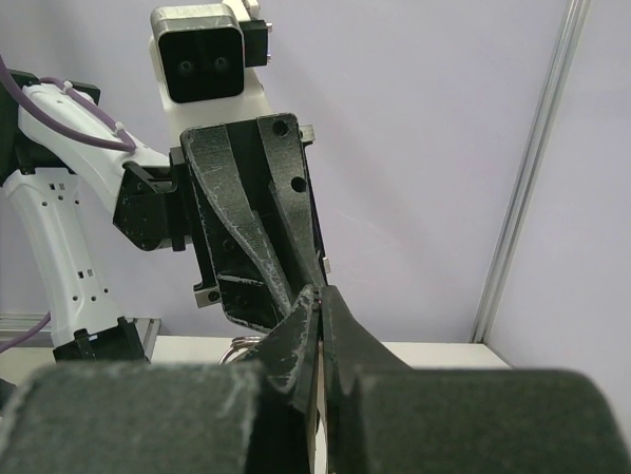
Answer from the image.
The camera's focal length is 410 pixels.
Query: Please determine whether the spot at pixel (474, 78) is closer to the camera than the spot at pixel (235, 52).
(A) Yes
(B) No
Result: B
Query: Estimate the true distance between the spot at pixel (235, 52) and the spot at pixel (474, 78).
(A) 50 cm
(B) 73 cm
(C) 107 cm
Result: B
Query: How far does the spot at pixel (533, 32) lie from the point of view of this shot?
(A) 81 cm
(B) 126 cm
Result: A
